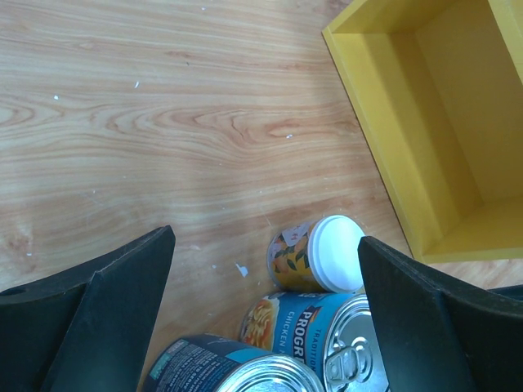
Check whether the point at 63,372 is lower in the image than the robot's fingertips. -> yes
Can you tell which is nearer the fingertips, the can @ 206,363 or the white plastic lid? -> the can
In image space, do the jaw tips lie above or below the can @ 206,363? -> above
